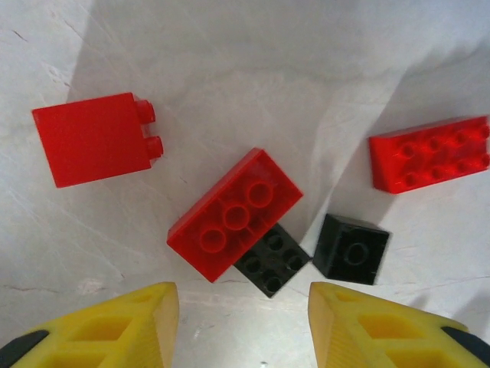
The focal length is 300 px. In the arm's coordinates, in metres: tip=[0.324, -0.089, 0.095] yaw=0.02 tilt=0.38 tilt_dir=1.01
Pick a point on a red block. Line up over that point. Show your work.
Red block: pixel (92, 149)
Where the gripper would land: (217, 241)
Gap right in the picture ≈ -0.051 m
Gap up in the picture ≈ 0.046 m
Picture right, in the arm's axes = (cos(yaw), sin(yaw)) = (cos(0.02), sin(0.02)) = (1.000, 0.020)
Picture up, in the arm's axes = (-sin(yaw), cos(yaw)) = (-0.020, 1.000)
Move = gap right × picture right + gap up × picture up = -0.051 × (1.000, 0.020) + 0.046 × (-0.020, 1.000) = (-0.052, 0.045) m
Goal = tip + move = (0.324, -0.089) + (-0.052, 0.045) = (0.272, -0.044) m
Distance to move = √((-0.052)² + 0.045²) = 0.069 m
Already lined up (within 0.02 m)? 0.069 ≥ 0.02, so no
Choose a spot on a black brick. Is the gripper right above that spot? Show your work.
Black brick: pixel (272, 262)
Where the gripper would land: (217, 241)
Gap right in the picture ≈ 0.028 m
Gap up in the picture ≈ -0.014 m
Picture right, in the arm's axes = (cos(yaw), sin(yaw)) = (cos(0.02), sin(0.02)) = (1.000, 0.020)
Picture up, in the arm's axes = (-sin(yaw), cos(yaw)) = (-0.020, 1.000)
Move = gap right × picture right + gap up × picture up = 0.028 × (1.000, 0.020) + (-0.014) × (-0.020, 1.000) = (0.028, -0.013) m
Goal = tip + move = (0.324, -0.089) + (0.028, -0.013) = (0.352, -0.102) m
Distance to move = √(0.028² + (-0.013)²) = 0.031 m
Lined up (within 0.02 m)? 0.031 ≥ 0.02, so no
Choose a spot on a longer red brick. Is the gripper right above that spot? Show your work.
Longer red brick: pixel (430, 153)
Where the gripper would land: (217, 241)
Gap right in the picture ≈ 0.115 m
Gap up in the picture ≈ 0.041 m
Picture right, in the arm's axes = (cos(yaw), sin(yaw)) = (cos(0.02), sin(0.02)) = (1.000, 0.020)
Picture up, in the arm's axes = (-sin(yaw), cos(yaw)) = (-0.020, 1.000)
Move = gap right × picture right + gap up × picture up = 0.115 × (1.000, 0.020) + 0.041 × (-0.020, 1.000) = (0.114, 0.043) m
Goal = tip + move = (0.324, -0.089) + (0.114, 0.043) = (0.438, -0.046) m
Distance to move = √(0.114² + 0.043²) = 0.122 m
Lined up (within 0.02 m)? 0.122 ≥ 0.02, so no
